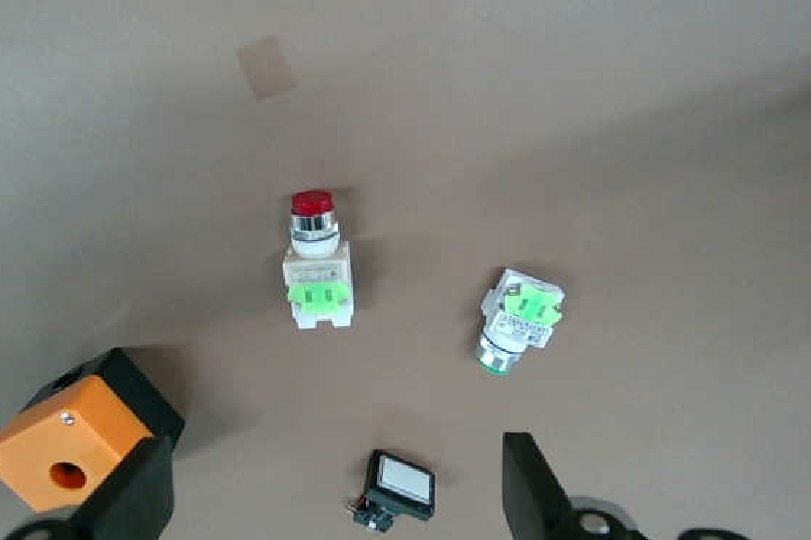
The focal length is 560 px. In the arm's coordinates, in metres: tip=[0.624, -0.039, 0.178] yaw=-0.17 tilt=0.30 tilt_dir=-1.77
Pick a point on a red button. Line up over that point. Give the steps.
Red button: pixel (315, 263)
Where the gripper would land: (361, 221)
Error right in the image ≈ -0.025 m
Error up in the image ≈ -0.014 m
Image right, in the arm's axes = (cos(yaw), sin(yaw)) = (cos(-0.17), sin(-0.17)) = (0.986, -0.169)
Image up, in the arm's axes = (-sin(yaw), cos(yaw)) = (0.169, 0.986)
Move = error right × image right + error up × image up = -0.025 × (0.986, -0.169) + (-0.014) × (0.169, 0.986) = (-0.027, -0.010) m
Goal = tip + move = (0.624, -0.039) + (-0.027, -0.010) = (0.597, -0.049) m
Length of the move = √((-0.027)² + (-0.010)²) = 0.029 m
Lined up before the move (within 0.02 m)? 0.029 ≥ 0.02, so no
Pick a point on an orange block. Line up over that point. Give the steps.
Orange block: pixel (61, 446)
Where the gripper would land: (361, 221)
Error right in the image ≈ -0.175 m
Error up in the image ≈ -0.112 m
Image right, in the arm's axes = (cos(yaw), sin(yaw)) = (cos(-0.17), sin(-0.17)) = (0.986, -0.169)
Image up, in the arm's axes = (-sin(yaw), cos(yaw)) = (0.169, 0.986)
Move = error right × image right + error up × image up = -0.175 × (0.986, -0.169) + (-0.112) × (0.169, 0.986) = (-0.191, -0.081) m
Goal = tip + move = (0.624, -0.039) + (-0.191, -0.081) = (0.433, -0.120) m
Length of the move = √((-0.191)² + (-0.081)²) = 0.207 m
Lined up before the move (within 0.02 m)? 0.207 ≥ 0.02, so no
